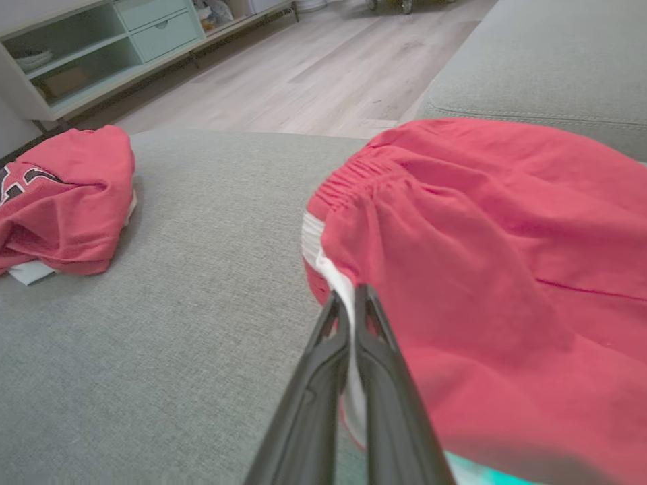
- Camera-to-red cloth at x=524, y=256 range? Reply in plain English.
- Approximately 0.147 m.
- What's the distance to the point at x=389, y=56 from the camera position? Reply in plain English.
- The camera is 1.669 m from the point at x=389, y=56.
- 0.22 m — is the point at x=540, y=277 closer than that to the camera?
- Yes.
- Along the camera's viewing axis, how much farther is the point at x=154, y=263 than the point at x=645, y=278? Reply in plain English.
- 0.128 m.
